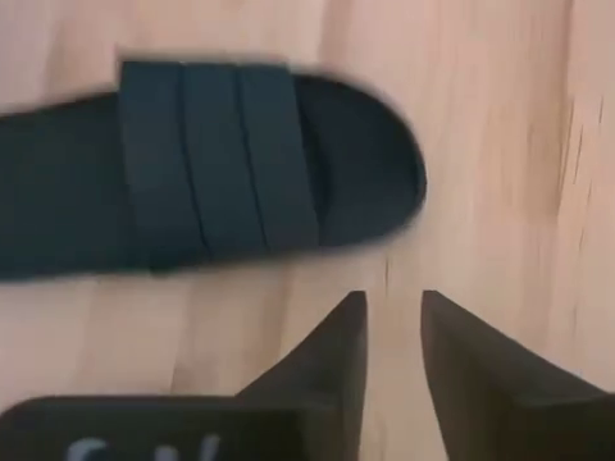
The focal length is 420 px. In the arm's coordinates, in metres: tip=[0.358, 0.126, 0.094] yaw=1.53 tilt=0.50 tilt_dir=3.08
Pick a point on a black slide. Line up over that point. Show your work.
Black slide: at (172, 181)
Spot straight below the gripper: (377, 298)
Error right in the image: about -0.086 m
Error up in the image: about 0.048 m
Image right, in the arm's axes = (cos(yaw), sin(yaw)) = (cos(1.53), sin(1.53)) = (0.041, 0.999)
Image up, in the arm's axes = (-sin(yaw), cos(yaw)) = (-0.999, 0.041)
Move = error right * image right + error up * image up = -0.086 * (0.041, 0.999) + 0.048 * (-0.999, 0.041) = (-0.051, -0.084) m
Goal = tip + move = (0.358, 0.126) + (-0.051, -0.084) = (0.307, 0.042) m
Length of the move = sqrt((-0.051)^2 + (-0.084)^2) = 0.098 m
Lined up already (within 0.02 m)? 0.098 >= 0.02, so no
